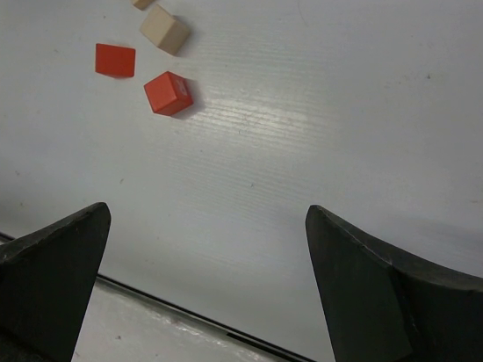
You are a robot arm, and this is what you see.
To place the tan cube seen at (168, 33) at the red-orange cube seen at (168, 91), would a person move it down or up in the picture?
down
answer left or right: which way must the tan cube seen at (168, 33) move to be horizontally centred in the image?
right
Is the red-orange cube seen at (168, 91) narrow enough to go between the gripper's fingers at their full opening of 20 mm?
no
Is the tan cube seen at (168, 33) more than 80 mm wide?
no
